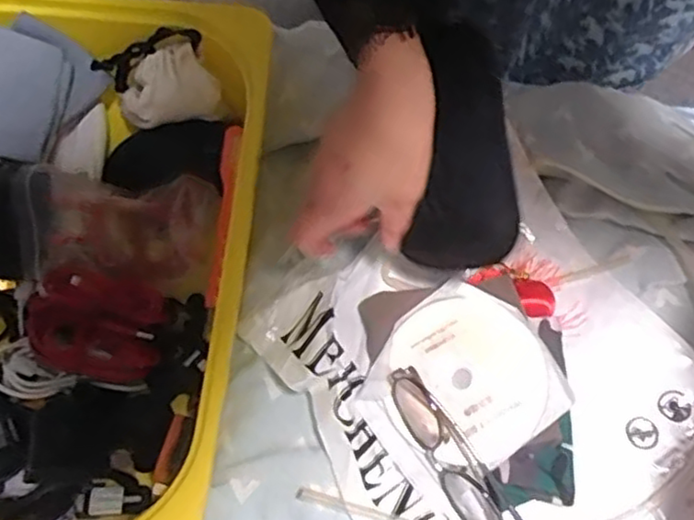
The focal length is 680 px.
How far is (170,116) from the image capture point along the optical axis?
55.4 centimetres

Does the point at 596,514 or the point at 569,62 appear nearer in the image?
the point at 596,514

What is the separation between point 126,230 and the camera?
53.6cm

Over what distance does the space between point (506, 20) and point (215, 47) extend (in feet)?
1.668

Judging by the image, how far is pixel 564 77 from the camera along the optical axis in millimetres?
638

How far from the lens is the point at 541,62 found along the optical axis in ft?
2.119

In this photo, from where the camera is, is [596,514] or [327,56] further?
[327,56]

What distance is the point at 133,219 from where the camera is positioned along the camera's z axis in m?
0.540

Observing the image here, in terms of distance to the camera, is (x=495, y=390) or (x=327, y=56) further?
(x=327, y=56)

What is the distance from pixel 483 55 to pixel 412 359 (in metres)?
0.221

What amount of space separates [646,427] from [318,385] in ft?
0.799

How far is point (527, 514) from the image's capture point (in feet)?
1.575

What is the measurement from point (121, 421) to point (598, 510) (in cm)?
34.5

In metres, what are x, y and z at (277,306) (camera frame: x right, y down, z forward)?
(-0.054, 0.036, 0.527)

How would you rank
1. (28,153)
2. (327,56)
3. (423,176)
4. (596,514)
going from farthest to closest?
(327,56) → (28,153) → (596,514) → (423,176)

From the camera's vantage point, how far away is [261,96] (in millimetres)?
516

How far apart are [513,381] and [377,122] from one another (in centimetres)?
21.9

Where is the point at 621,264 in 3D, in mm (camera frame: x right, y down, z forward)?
(227, 3, 559)

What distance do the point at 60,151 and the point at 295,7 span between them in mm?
1016

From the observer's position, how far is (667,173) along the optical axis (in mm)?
554

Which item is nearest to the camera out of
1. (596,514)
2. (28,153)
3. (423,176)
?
(423,176)

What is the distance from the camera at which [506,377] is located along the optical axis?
49.8cm

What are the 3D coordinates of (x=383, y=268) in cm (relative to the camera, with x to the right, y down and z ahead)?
(2.9, 0.7, 53.5)
